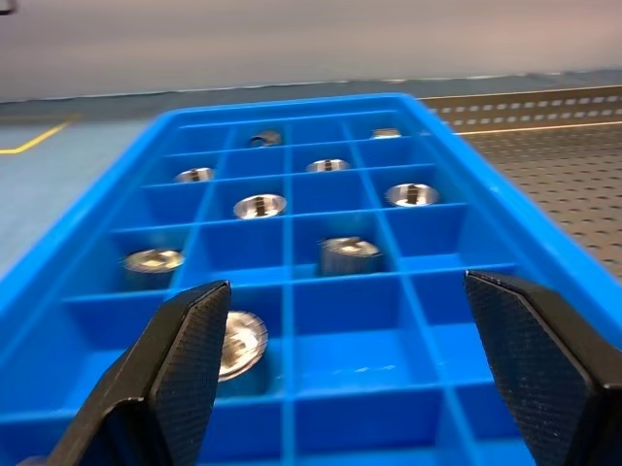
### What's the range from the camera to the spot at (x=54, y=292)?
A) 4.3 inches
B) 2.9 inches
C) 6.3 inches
C

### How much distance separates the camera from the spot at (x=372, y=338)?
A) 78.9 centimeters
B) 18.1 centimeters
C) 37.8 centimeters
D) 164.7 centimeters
B

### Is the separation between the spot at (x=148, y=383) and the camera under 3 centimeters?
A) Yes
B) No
B

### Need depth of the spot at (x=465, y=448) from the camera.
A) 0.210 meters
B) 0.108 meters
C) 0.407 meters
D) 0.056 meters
B

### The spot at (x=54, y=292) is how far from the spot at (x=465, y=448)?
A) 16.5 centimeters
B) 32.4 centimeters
A

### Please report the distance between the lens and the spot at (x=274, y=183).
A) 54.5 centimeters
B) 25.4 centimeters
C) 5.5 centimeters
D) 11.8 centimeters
B

